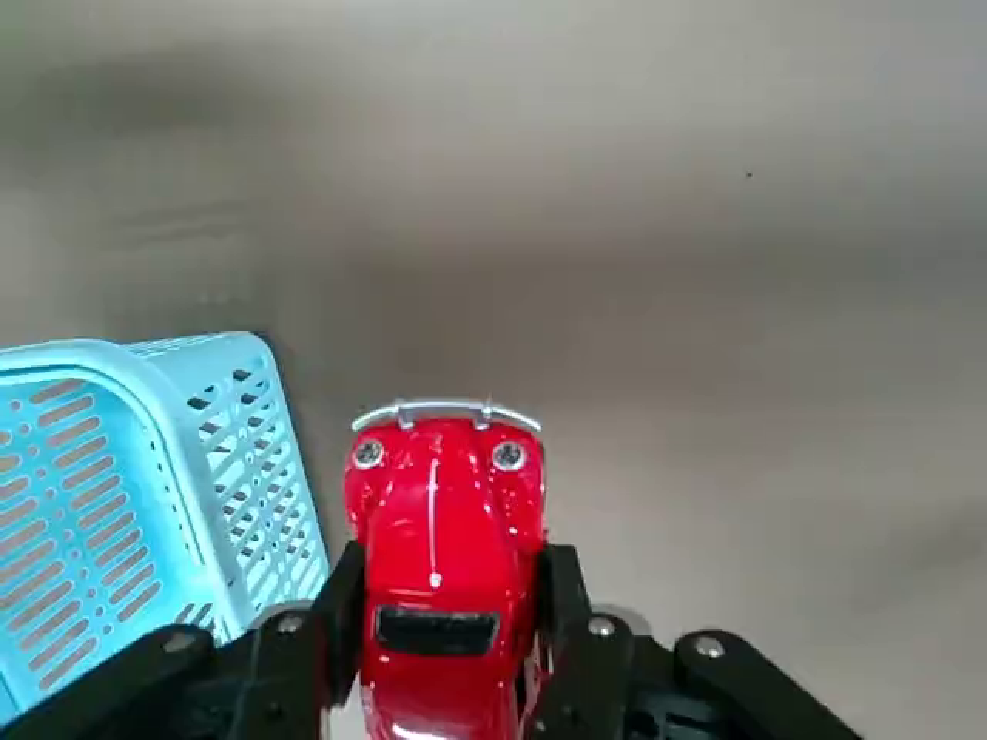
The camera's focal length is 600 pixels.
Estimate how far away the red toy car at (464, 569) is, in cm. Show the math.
Physical size ≈ 3.6 cm
Edges: (366, 571), (534, 569)
Size in the image = √((534 - 366)² + (571 - 569)²) = 168 px
Distance = focal length · physical size / size in the image = 600 · 3.6 / 168 = 12.9 cm
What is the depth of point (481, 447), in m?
0.134
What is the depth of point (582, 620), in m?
0.109
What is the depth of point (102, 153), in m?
0.469
